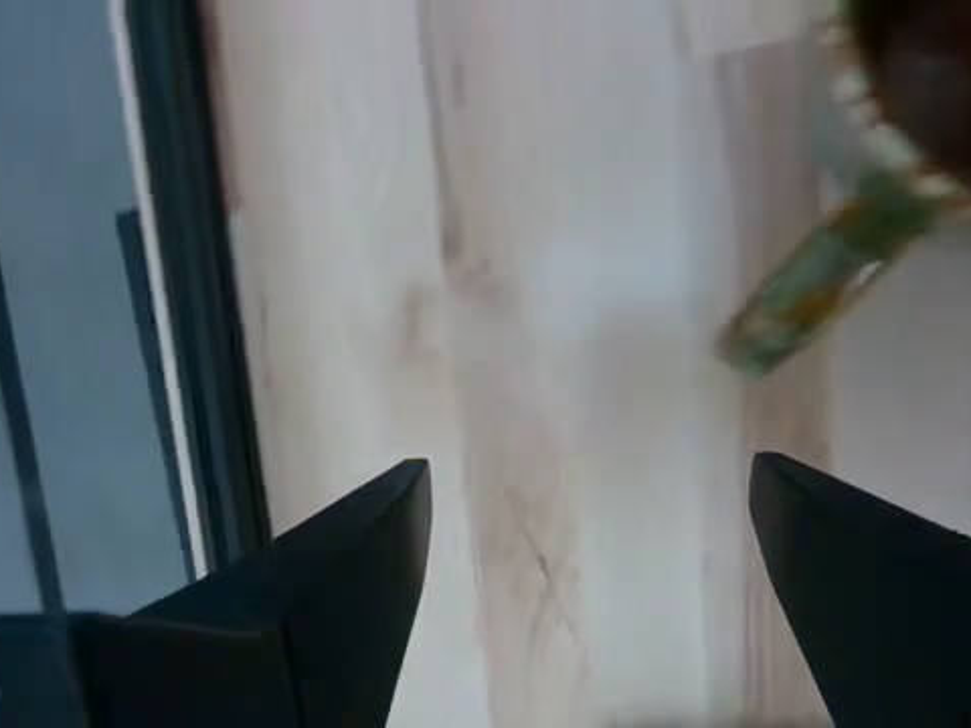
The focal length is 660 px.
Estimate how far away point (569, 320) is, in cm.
23.7
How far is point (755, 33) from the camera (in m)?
0.208
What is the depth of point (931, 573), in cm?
6.5
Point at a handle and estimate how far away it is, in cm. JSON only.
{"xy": [868, 233], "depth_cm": 11.8}
